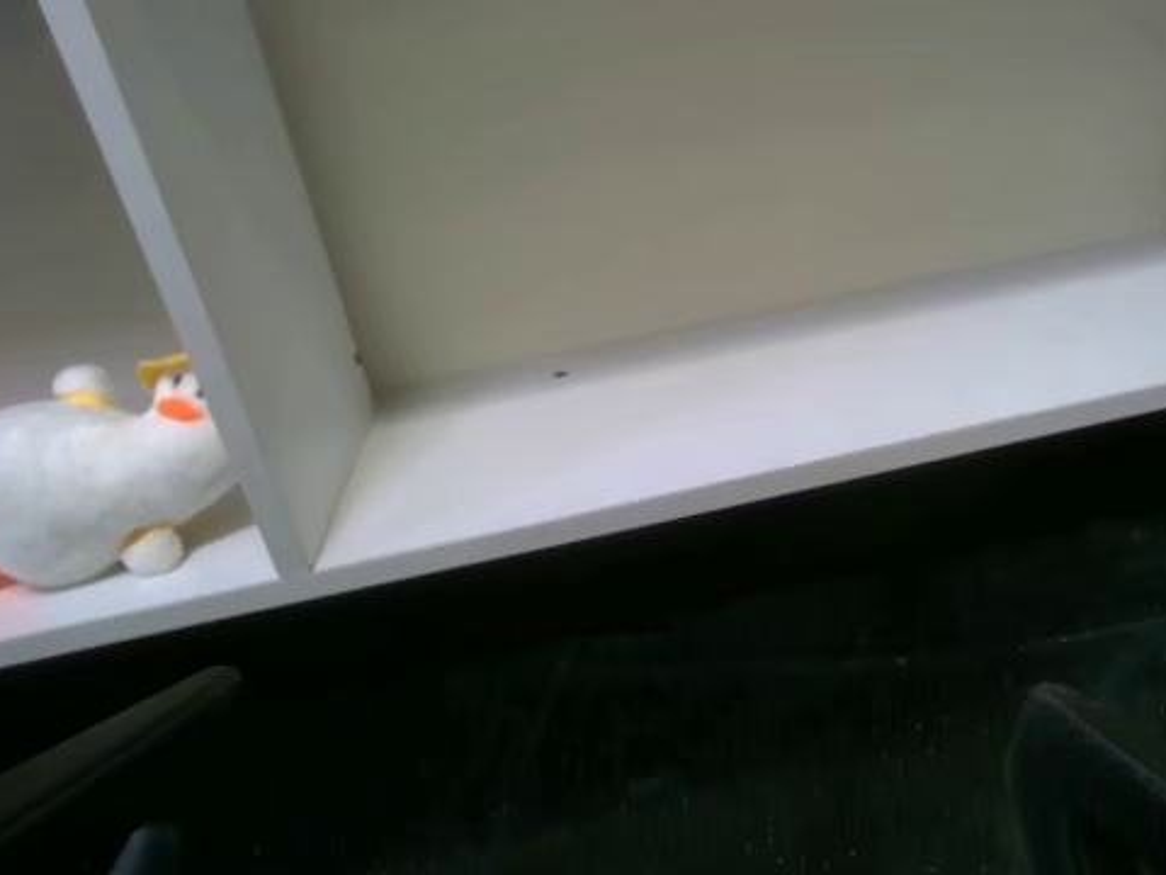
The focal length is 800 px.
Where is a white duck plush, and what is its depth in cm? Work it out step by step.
Pixel: (81, 477)
Edge pixels: (15, 406), (53, 587)
Span in pixels = √((53 - 15)² + (587 - 406)²) = 185 px
Physical span ≈ 7.4 cm
Distance = focal length × physical span / span in pixels = 800 × 7.4 / 185 = 32.0 cm
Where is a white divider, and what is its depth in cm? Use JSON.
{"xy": [161, 57], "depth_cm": 27.1}
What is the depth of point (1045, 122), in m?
0.465
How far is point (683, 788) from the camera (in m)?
0.294
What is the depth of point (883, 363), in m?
0.397
